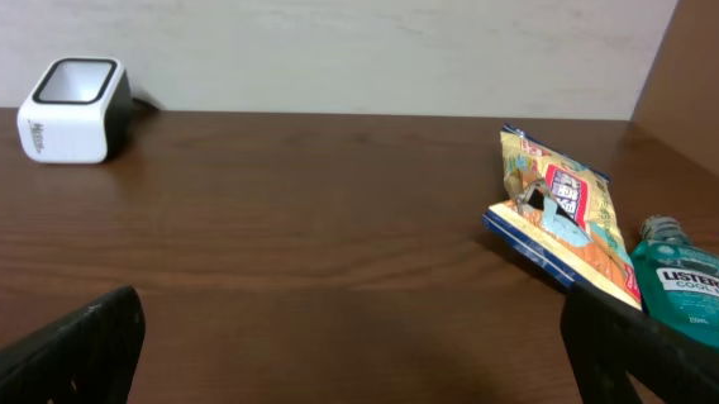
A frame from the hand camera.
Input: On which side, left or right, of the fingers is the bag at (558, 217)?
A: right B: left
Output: A: right
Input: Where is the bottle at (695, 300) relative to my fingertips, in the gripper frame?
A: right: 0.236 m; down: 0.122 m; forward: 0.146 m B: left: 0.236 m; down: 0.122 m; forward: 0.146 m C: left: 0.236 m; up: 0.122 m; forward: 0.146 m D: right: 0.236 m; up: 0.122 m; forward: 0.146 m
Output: A: right: 0.236 m; down: 0.122 m; forward: 0.146 m
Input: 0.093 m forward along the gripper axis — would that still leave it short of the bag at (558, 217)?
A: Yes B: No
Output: A: Yes
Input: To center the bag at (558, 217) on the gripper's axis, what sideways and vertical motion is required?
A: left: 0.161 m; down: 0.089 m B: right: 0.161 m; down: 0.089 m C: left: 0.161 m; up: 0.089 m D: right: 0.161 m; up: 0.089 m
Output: B: right: 0.161 m; down: 0.089 m
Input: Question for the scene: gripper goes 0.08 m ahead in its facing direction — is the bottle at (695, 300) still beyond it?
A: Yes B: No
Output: A: Yes
